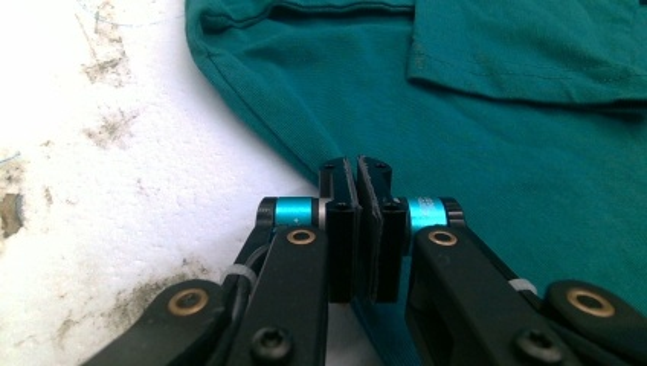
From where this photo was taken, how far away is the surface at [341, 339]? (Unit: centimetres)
About 8.5 centimetres

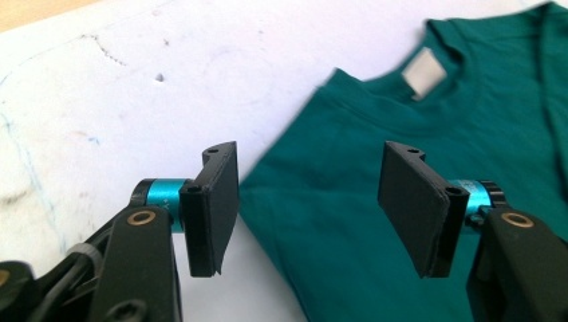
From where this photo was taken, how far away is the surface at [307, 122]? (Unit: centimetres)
About 18.5 centimetres

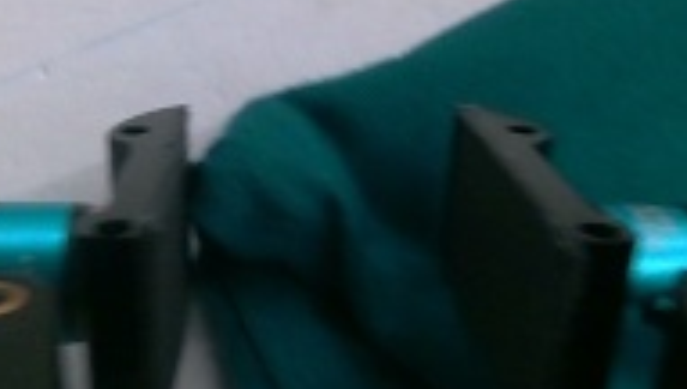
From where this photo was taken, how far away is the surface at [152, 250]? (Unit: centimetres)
About 7.3 centimetres

